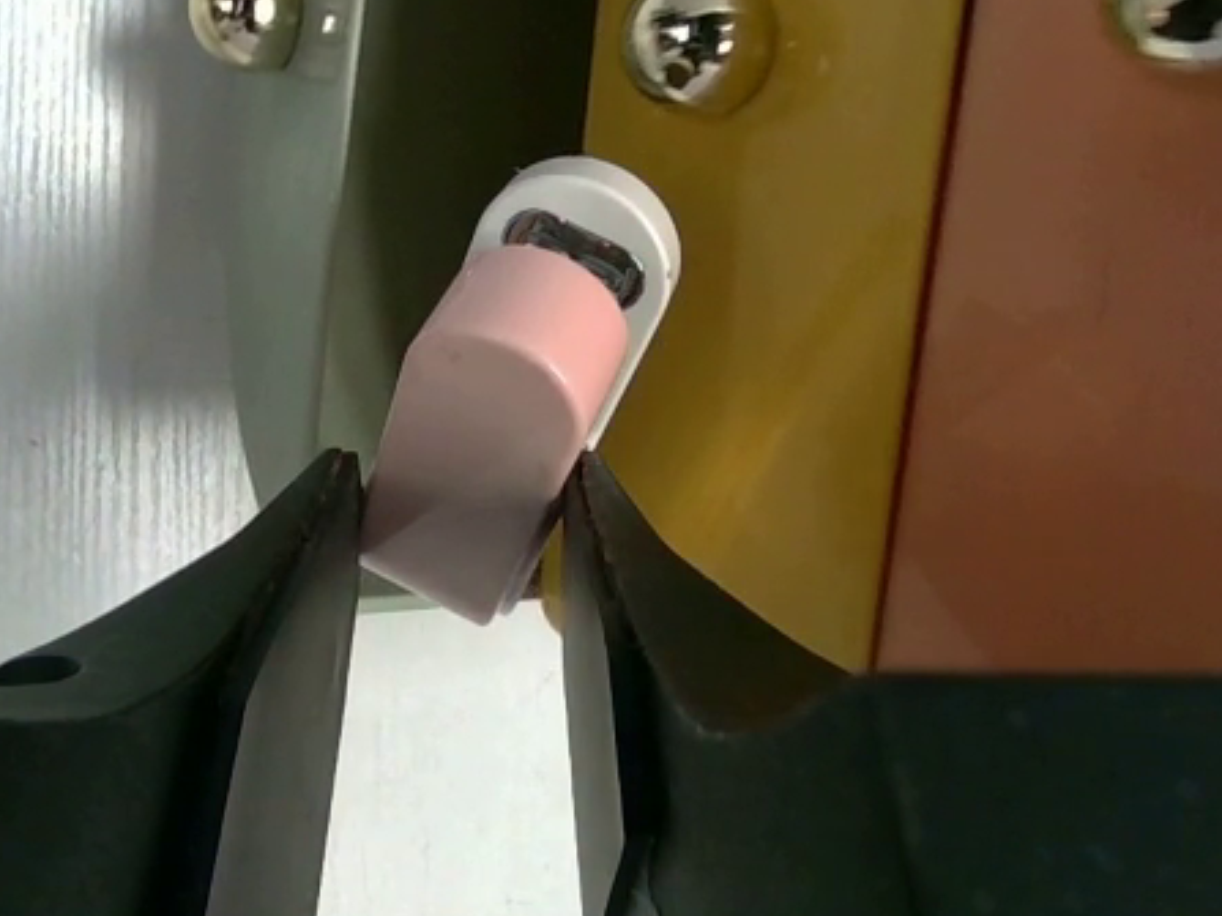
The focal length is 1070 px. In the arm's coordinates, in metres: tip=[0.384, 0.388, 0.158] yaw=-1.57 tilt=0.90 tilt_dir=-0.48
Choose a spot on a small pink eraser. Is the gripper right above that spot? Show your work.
Small pink eraser: at (501, 436)
Where the gripper would land: (341, 422)
Offset right in the image ≈ -0.008 m, after correcting for the viewing angle (in raw pixels, the point is right of the landing spot)
Offset up in the image ≈ 0.011 m
Image right, in the arm's axes = (cos(yaw), sin(yaw)) = (cos(-1.57), sin(-1.57)) = (0.001, -1.000)
Image up, in the arm's axes = (-sin(yaw), cos(yaw)) = (1.000, 0.001)
Move = offset right * image right + offset up * image up = -0.008 * (0.001, -1.000) + 0.011 * (1.000, 0.001) = (0.011, 0.008) m
New position = tip + move = (0.384, 0.388) + (0.011, 0.008) = (0.395, 0.396) m
Length of the move = sqrt(0.011^2 + 0.008^2) = 0.014 m
Lined up (within 0.02 m)? 0.014 < 0.02, so yes
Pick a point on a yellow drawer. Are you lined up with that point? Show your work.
Yellow drawer: at (807, 288)
Where the gripper would land: (341, 422)
Offset right in the image ≈ 0.045 m
Offset up in the image ≈ 0.027 m
Image right, in the arm's axes = (cos(yaw), sin(yaw)) = (cos(-1.57), sin(-1.57)) = (0.001, -1.000)
Image up, in the arm's axes = (-sin(yaw), cos(yaw)) = (1.000, 0.001)
Move = offset right * image right + offset up * image up = 0.045 * (0.001, -1.000) + 0.027 * (1.000, 0.001) = (0.027, -0.045) m
New position = tip + move = (0.384, 0.388) + (0.027, -0.045) = (0.411, 0.343) m
Length of the move = sqrt(0.027^2 + (-0.045)^2) = 0.052 m
Lined up (within 0.02 m)? 0.052 >= 0.02, so no
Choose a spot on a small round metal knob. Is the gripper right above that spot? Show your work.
Small round metal knob: at (247, 9)
Where the gripper would land: (341, 422)
Offset right in the image ≈ -0.007 m
Offset up in the image ≈ 0.074 m
Image right, in the arm's axes = (cos(yaw), sin(yaw)) = (cos(-1.57), sin(-1.57)) = (0.001, -1.000)
Image up, in the arm's axes = (-sin(yaw), cos(yaw)) = (1.000, 0.001)
Move = offset right * image right + offset up * image up = -0.007 * (0.001, -1.000) + 0.074 * (1.000, 0.001) = (0.074, 0.007) m
New position = tip + move = (0.384, 0.388) + (0.074, 0.007) = (0.458, 0.395) m
Length of the move = sqrt(0.074^2 + 0.007^2) = 0.074 m
Lined up (within 0.02 m)? 0.074 >= 0.02, so no
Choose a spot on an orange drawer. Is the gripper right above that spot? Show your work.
Orange drawer: at (1190, 370)
Where the gripper would land: (341, 422)
Offset right in the image ≈ 0.044 m
Offset up in the image ≈ 0.021 m
Image right, in the arm's axes = (cos(yaw), sin(yaw)) = (cos(-1.57), sin(-1.57)) = (0.001, -1.000)
Image up, in the arm's axes = (-sin(yaw), cos(yaw)) = (1.000, 0.001)
Move = offset right * image right + offset up * image up = 0.044 * (0.001, -1.000) + 0.021 * (1.000, 0.001) = (0.021, -0.044) m
New position = tip + move = (0.384, 0.388) + (0.021, -0.044) = (0.405, 0.344) m
Length of the move = sqrt(0.021^2 + (-0.044)^2) = 0.049 m
Lined up (within 0.02 m)? 0.049 >= 0.02, so no
